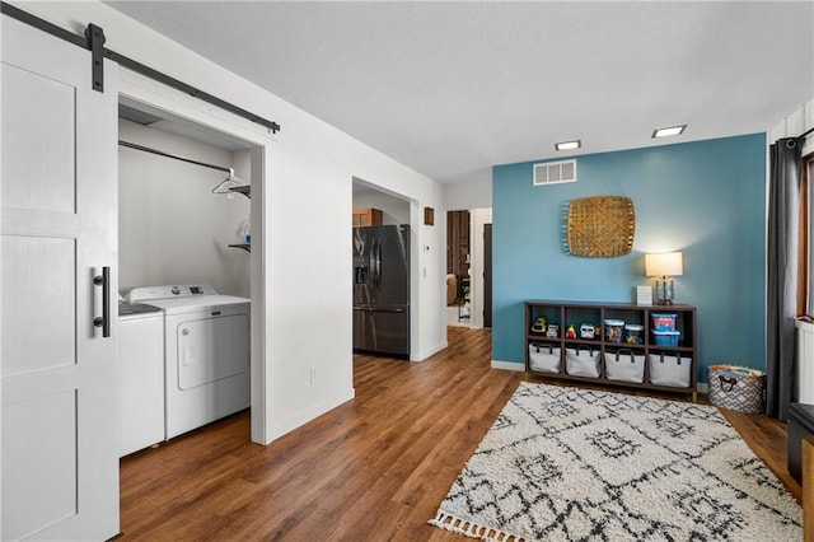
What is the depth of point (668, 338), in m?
3.699
